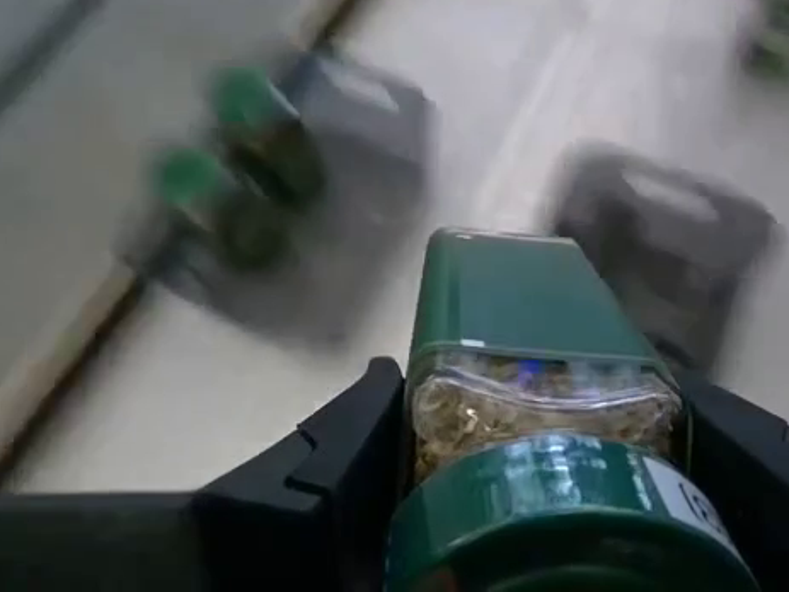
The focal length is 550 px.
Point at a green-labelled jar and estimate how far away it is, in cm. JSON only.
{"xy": [559, 512], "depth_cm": 5.6}
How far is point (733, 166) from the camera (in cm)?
44.9
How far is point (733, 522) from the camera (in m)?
0.069
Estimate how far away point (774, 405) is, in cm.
38.5
